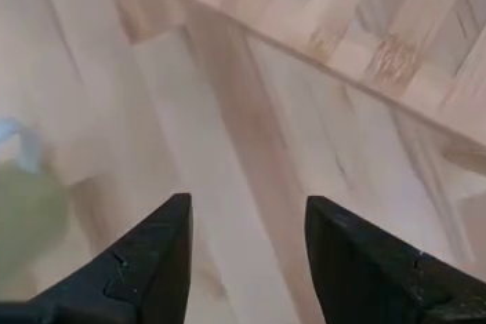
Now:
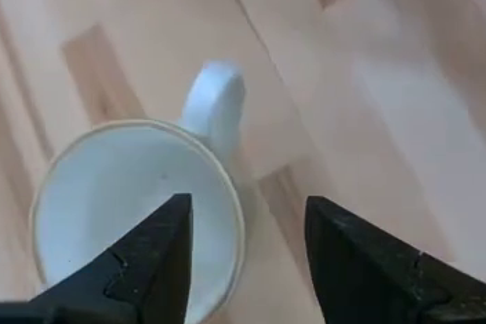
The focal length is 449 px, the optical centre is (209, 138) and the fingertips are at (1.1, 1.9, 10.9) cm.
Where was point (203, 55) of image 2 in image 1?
[27, 73]
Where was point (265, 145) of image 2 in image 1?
[75, 159]
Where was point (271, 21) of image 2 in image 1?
[86, 49]
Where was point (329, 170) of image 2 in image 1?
[125, 186]
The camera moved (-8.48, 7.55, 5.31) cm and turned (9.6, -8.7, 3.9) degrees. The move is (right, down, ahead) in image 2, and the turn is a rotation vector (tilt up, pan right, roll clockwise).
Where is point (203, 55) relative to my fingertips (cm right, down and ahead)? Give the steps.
Match in image 1: (27, 73)
Lens distortion: small
Without the rotation = (27, 73) rotated by (-9.6, 8.7, -3.9) degrees = (102, 160)
Disparity in y = 160 - 55 = 105 px
Pixels from centre = 160 - 138 = 22 px
Depth = (focal length · move down - pixels from centre · move ahead) / disparity = (449 · 7.55 - 22 · 5.31) / 105 = (3389.95 - 116.82) / 105 = 3273.13 / 105 = 31.2 cm
Right of the camera = (x - centre x) · depth / focal length = (203 - 209) · 31.2 / 449 = -0.4 cm
Down from the camera = (y - centre y) · depth / focal length = (55 - 138) · 31.2 / 449 = -5.8 cm
Offset = (right, down, depth) - fingertips = (-0.4, -5.8, 31.2) - (1.1, 1.9, 10.9) = (-1.5, -7.7, 20.3) cm
Between the fingers? no
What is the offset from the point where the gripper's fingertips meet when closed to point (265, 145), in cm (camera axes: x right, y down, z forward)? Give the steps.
Match in image 1: (75, 159)
Lens distortion: small
Without the rotation = (75, 159) rotated by (-9.6, 8.7, -3.9) degrees = (149, 241)
Disparity in x = 149 - 265 = -116 px
Pixels from centre = 149 - 209 = -60 px
Depth = (focal length · move right - pixels from centre · move ahead) / disparity = (449 · (-8.48) - (-60) · 5.31) / (-116) = (-3807.52 - (-318.6)) / (-116) = -3488.92 / (-116) = 30.1 cm
Right of the camera = (x - centre x) · depth / focal length = (265 - 209) · 30.1 / 449 = 3.8 cm
Down from the camera = (y - centre y) · depth / focal length = (145 - 138) · 30.1 / 449 = 0.5 cm
Offset = (right, down, depth) - fingertips = (3.8, 0.5, 30.1) - (1.1, 1.9, 10.9) = (2.7, -1.4, 19.2) cm
Between the fingers? no
